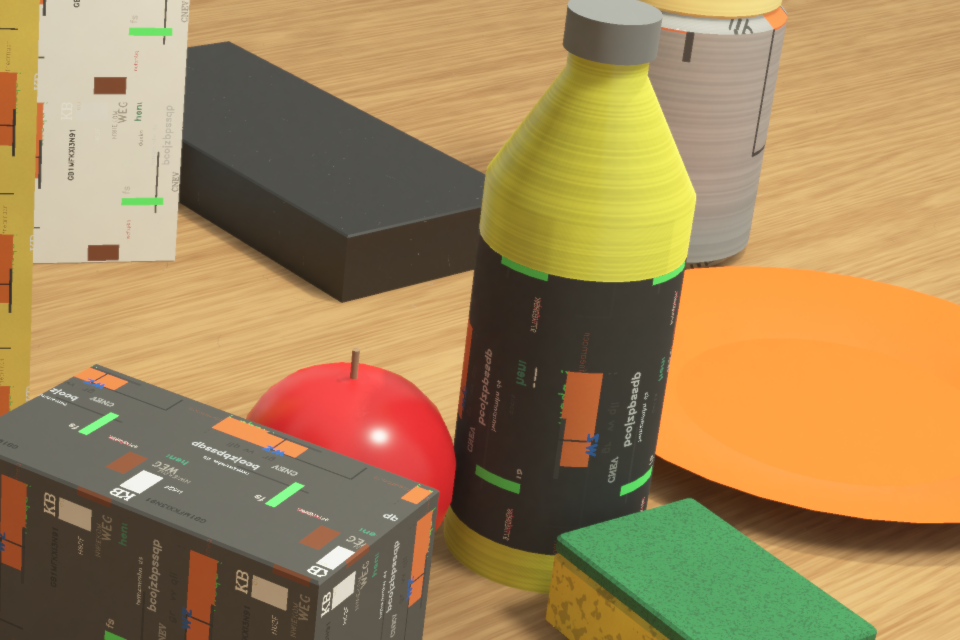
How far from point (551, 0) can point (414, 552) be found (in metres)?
0.78

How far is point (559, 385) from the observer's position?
28.19 inches

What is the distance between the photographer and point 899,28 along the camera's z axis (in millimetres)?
1400

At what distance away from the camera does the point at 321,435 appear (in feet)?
2.33

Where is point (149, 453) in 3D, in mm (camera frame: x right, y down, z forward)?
(-95, 38, 642)

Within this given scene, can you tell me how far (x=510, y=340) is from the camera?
0.72 meters

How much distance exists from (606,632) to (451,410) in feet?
0.58

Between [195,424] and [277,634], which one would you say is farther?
[195,424]

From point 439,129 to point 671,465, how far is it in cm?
35.2

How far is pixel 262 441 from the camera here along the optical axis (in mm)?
655

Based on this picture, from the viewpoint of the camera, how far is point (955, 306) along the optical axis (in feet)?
3.17

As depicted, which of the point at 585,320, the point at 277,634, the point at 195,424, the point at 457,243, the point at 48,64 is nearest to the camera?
the point at 277,634

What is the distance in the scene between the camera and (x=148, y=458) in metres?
0.64

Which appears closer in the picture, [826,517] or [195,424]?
[195,424]

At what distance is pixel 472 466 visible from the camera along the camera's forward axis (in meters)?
0.74

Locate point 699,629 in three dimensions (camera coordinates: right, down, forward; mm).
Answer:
(66, 94, 676)

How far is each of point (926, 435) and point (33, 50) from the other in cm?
37.7

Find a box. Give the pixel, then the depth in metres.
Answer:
[320,179], 0.980 metres
